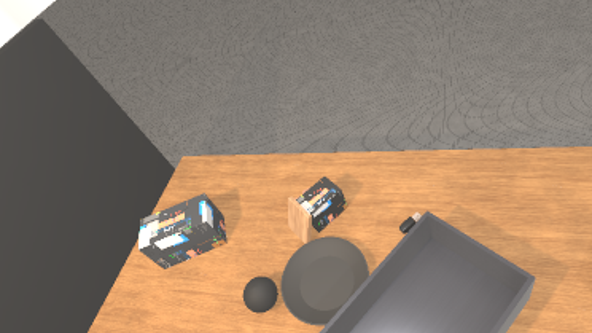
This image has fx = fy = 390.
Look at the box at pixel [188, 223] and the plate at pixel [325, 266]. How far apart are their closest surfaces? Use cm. 15.1
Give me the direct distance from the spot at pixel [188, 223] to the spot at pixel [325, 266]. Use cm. 26.0
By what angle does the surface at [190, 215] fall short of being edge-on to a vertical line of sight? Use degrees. 90
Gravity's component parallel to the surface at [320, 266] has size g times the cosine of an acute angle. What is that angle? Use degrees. 89
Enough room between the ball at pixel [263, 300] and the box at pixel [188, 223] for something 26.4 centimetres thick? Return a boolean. False
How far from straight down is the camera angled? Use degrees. 44
